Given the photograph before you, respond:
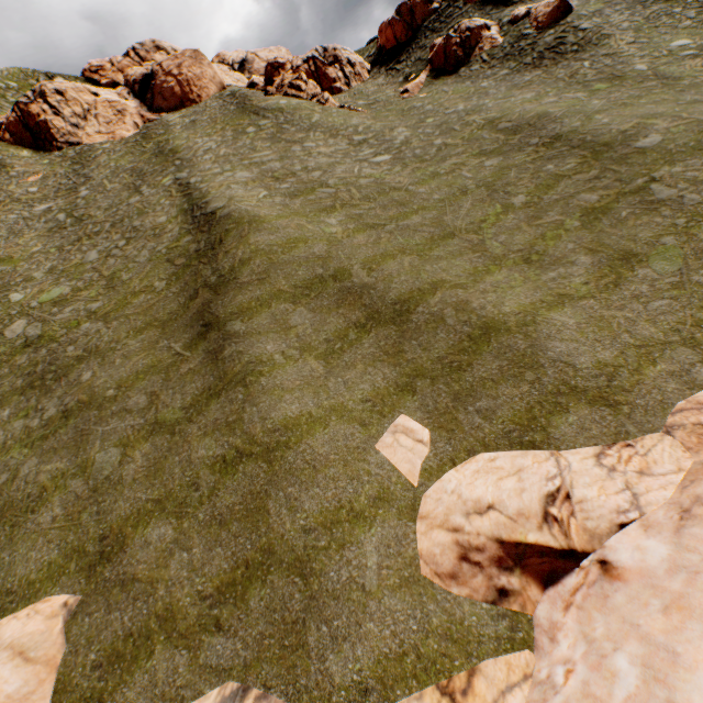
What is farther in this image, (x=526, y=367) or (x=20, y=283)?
(x=20, y=283)

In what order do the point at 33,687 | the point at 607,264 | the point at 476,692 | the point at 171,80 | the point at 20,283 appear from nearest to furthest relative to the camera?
the point at 476,692
the point at 33,687
the point at 607,264
the point at 20,283
the point at 171,80

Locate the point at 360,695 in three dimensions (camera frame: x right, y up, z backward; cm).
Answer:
(18, -674, -688)

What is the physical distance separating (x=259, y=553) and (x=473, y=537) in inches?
210

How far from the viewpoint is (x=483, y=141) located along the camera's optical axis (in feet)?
74.9

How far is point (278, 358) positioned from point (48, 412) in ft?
34.9

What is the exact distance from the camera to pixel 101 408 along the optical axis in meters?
14.4

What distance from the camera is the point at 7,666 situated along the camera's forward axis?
818 cm

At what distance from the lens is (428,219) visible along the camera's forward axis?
59.3 feet

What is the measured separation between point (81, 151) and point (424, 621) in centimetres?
4840

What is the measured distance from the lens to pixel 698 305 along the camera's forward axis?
10.8 meters

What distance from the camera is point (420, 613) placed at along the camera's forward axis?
760cm

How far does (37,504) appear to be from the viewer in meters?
12.2

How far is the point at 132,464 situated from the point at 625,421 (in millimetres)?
15104

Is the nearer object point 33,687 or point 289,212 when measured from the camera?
point 33,687

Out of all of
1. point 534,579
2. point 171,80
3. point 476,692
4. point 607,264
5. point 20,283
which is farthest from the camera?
point 171,80

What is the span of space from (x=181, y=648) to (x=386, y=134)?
32.0 m

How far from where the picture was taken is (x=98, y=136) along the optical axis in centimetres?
3778

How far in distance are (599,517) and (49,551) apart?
15.3m

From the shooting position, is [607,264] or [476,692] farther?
[607,264]

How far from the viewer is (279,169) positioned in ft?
82.7

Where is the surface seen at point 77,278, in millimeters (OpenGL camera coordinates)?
(-16849, 4491, -21609)

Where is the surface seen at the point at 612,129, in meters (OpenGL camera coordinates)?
(13.51, 11.52, -18.20)
